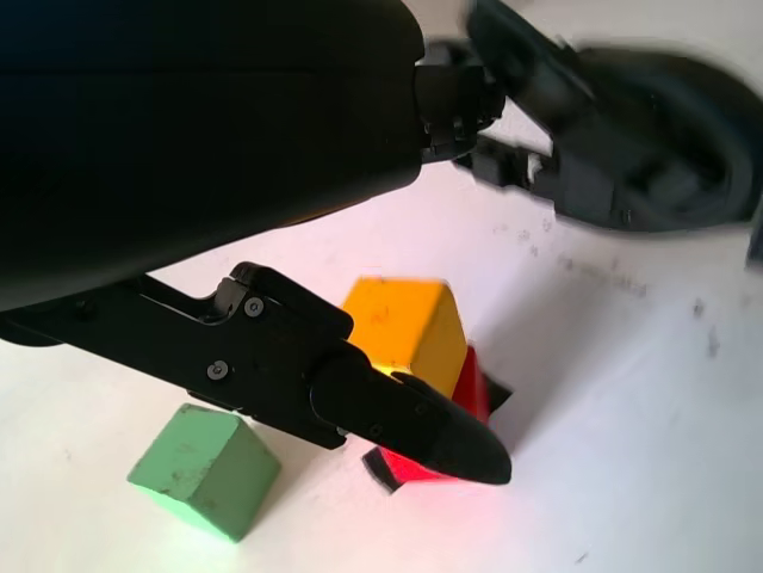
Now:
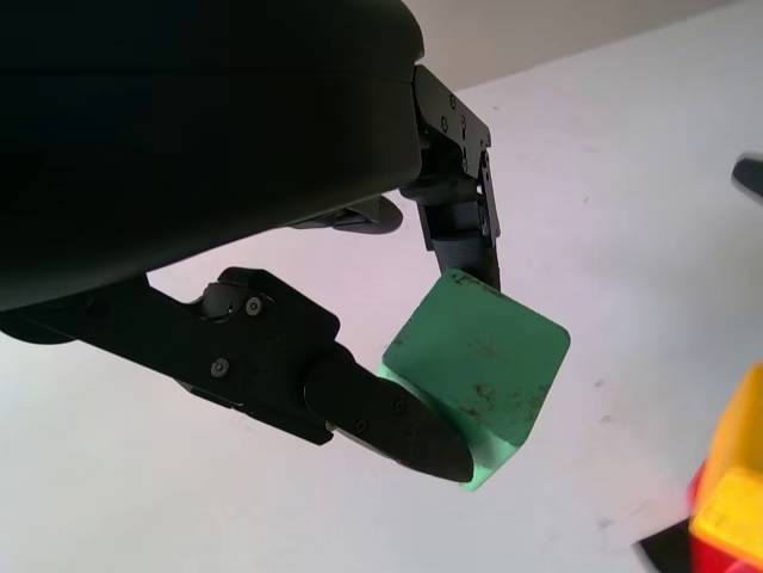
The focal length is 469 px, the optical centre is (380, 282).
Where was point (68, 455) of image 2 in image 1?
out of view
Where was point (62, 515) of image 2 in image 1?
out of view
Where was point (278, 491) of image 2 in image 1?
[78, 474]
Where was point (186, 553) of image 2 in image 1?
out of view
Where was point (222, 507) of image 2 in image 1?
[24, 503]
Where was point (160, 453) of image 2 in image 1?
out of view
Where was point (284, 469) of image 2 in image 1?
[86, 455]
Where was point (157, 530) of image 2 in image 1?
out of view
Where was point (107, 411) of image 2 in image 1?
out of view
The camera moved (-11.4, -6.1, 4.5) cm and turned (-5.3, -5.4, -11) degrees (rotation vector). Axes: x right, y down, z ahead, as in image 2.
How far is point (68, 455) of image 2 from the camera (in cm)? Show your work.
Match in image 1: out of view, so can't triangulate
Depth ~ 29.8 cm
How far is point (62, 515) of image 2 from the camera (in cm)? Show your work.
Match in image 1: out of view, so can't triangulate
Depth ~ 27.1 cm
